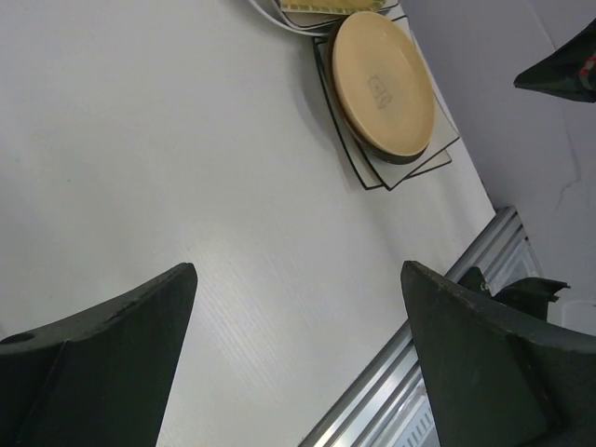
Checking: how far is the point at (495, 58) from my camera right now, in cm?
63.3 centimetres
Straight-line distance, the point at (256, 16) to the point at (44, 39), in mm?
235 millimetres
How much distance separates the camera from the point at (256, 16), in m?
0.447 metres
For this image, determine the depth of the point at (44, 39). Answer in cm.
31.4 centimetres
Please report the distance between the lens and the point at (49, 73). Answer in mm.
313 millimetres
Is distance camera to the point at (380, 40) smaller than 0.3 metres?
nope
